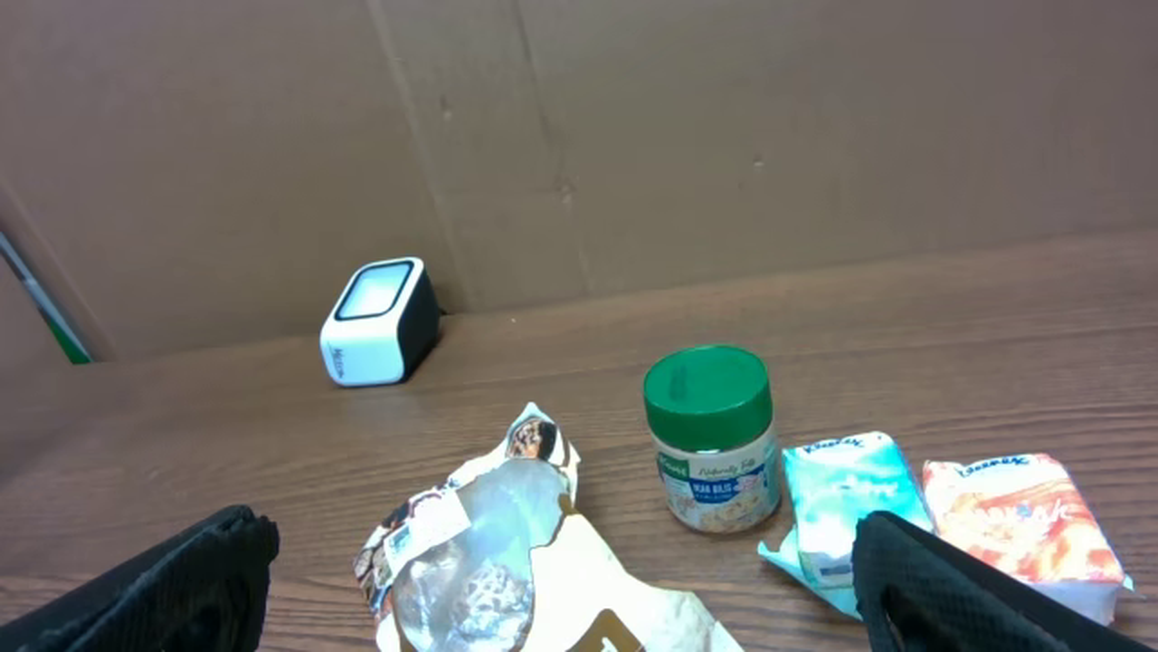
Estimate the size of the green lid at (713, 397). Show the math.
True size ~ 6.1 cm
Opposite edges: (647, 407), (769, 389)
Size in the image = sqrt((769 - 647)**2 + (407 - 389)**2) = 123 px
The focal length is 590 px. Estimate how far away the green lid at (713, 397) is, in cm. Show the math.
Distance = focal length * true size / size in the image = 590 * 6.1 / 123 = 29.3 cm
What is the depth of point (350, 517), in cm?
40.8
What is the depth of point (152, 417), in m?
0.640
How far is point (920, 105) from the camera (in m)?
0.509
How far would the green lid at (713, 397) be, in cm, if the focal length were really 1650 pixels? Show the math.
Distance = focal length * true size / size in the image = 1650 * 6.1 / 123 = 81.8 cm
